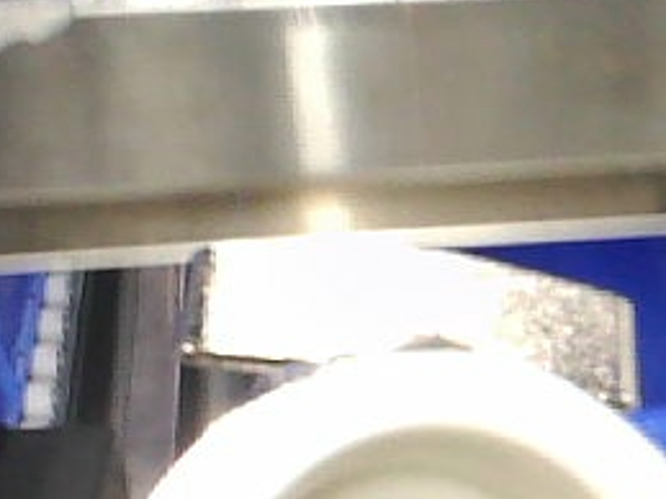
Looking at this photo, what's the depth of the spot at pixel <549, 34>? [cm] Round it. About 36 cm.
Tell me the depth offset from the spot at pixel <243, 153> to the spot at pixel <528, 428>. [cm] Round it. About -28 cm.
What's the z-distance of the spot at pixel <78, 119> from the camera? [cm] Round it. About 37 cm.
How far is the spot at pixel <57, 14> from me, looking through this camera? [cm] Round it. About 35 cm.
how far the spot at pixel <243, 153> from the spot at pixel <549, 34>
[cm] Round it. About 10 cm.
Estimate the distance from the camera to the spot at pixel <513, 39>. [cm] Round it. About 36 cm.
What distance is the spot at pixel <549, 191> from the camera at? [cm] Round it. About 39 cm.
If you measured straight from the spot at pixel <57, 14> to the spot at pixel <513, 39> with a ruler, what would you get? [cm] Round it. About 13 cm.
